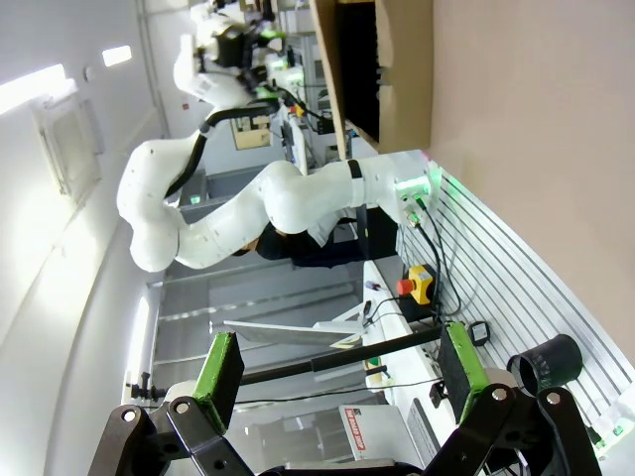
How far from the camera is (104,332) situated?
2.686m

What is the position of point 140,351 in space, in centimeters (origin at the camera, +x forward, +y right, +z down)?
(297.4, -164.5, 99.1)

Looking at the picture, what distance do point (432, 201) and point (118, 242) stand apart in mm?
3296

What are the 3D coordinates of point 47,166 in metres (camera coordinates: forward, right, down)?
(2.068, -1.976, -0.574)

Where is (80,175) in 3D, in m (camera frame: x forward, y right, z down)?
(2.571, -2.013, -0.592)

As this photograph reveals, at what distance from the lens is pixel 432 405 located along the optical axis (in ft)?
2.655

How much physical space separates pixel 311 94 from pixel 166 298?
2866mm

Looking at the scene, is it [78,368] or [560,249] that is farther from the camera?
[78,368]

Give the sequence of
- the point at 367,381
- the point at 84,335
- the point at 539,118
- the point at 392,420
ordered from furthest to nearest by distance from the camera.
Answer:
the point at 84,335 → the point at 367,381 → the point at 392,420 → the point at 539,118

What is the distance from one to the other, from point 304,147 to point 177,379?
7.443 feet

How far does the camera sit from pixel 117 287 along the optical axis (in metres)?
3.073

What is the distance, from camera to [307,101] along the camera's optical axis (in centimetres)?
229.2

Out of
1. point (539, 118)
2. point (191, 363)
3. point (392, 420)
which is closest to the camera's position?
point (539, 118)

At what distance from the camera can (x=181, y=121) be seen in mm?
4854

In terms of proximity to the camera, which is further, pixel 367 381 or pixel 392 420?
pixel 367 381

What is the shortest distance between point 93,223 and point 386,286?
2779 millimetres

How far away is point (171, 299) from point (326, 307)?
1781 mm

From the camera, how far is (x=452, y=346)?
11.8 cm

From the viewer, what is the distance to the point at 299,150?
2699 mm

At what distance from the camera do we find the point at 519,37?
0.279 m

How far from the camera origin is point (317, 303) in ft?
13.041

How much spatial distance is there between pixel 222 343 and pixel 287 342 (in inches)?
33.77
